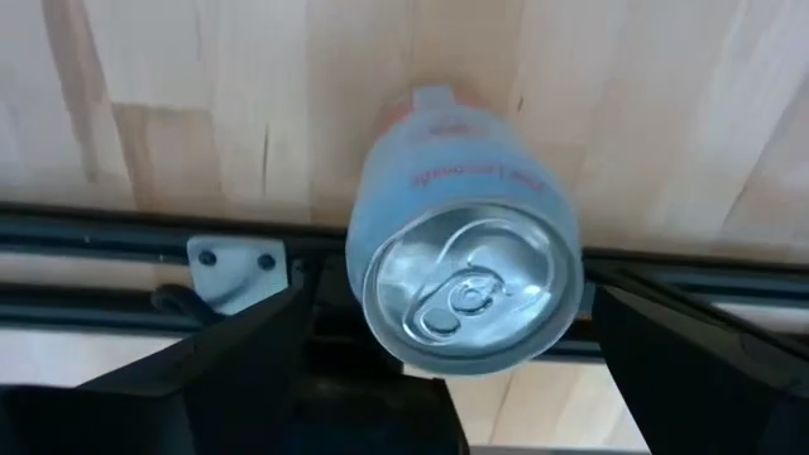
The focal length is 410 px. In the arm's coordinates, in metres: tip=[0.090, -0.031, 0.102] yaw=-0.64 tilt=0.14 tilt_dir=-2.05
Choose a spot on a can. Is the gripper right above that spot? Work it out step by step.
Can: at (464, 250)
Spot straight below the gripper: (446, 303)
Gap right in the picture ≈ 0.003 m
Gap up in the picture ≈ 0.019 m
Picture right, in the arm's axes = (cos(yaw), sin(yaw)) = (cos(-0.64), sin(-0.64)) = (0.802, -0.597)
Picture up, in the arm's axes = (-sin(yaw), cos(yaw)) = (0.597, 0.802)
Move = gap right · picture right + gap up · picture up = 0.003 · (0.802, -0.597) + 0.019 · (0.597, 0.802) = (0.014, 0.013) m
Target = tip + move = (0.090, -0.031) + (0.014, 0.013) = (0.104, -0.018) m
Distance to move = √(0.014² + 0.013²) = 0.019 m
Lined up (within 0.02 m)? 0.019 < 0.02, so yes
